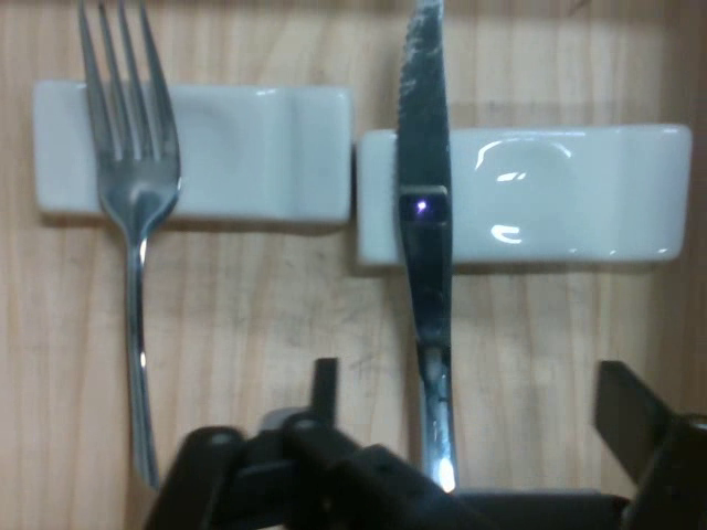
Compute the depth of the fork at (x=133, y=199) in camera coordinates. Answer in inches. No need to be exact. It's 9 in away.
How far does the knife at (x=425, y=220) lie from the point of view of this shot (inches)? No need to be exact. 9 in.
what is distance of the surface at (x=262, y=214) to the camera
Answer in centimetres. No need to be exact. Maybe 24 cm.
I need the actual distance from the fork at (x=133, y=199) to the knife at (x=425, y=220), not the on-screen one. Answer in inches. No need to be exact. Close to 4 in.
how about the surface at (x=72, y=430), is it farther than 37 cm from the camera No.
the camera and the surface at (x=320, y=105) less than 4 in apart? No.
